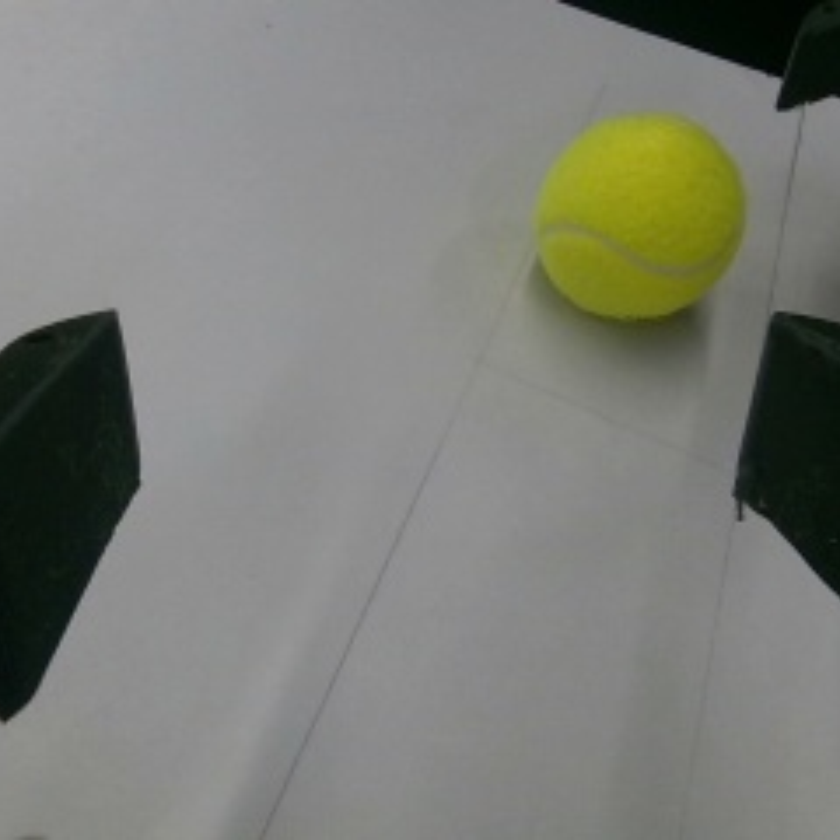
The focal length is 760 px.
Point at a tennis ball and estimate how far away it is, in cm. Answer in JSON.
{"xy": [642, 201], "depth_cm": 22.4}
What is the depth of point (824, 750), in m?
0.200
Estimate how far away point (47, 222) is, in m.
0.259
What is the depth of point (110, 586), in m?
0.195
